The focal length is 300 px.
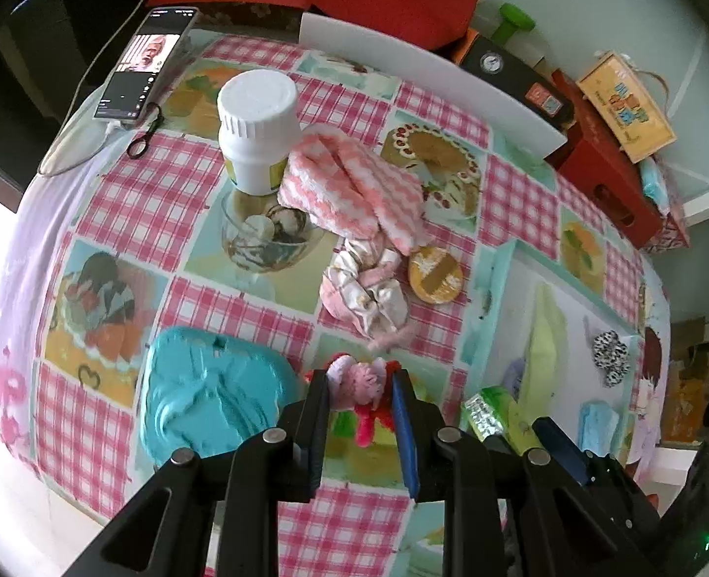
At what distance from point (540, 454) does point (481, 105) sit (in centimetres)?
41.6

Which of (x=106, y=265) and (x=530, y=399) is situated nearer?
(x=106, y=265)

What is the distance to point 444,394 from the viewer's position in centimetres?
23.9

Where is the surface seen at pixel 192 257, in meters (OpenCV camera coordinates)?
(-0.130, -0.026, 0.218)

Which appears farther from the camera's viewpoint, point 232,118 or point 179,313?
point 179,313

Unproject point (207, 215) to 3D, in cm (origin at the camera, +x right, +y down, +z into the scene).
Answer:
(-12.3, -6.2, 22.6)

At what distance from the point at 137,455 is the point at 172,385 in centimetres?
13.7

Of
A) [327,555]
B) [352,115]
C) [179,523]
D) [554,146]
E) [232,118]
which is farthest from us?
[554,146]

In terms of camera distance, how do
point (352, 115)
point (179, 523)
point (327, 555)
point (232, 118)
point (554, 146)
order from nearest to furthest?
1. point (179, 523)
2. point (232, 118)
3. point (327, 555)
4. point (352, 115)
5. point (554, 146)

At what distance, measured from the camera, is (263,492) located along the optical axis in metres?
0.055

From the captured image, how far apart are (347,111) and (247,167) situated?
146 mm

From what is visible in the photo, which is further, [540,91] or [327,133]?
[540,91]

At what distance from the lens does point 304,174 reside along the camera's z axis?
0.189 m

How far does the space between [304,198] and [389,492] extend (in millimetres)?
245

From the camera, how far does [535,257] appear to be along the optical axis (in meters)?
0.265

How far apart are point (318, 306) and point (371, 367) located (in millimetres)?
119

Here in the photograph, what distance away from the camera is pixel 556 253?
1.004 feet

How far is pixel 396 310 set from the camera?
0.740 ft

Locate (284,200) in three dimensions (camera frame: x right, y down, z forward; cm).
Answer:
(-5.4, -6.8, 22.4)

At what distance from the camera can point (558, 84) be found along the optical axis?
39.8 cm

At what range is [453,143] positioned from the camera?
0.296 m

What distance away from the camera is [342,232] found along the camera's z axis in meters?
0.220
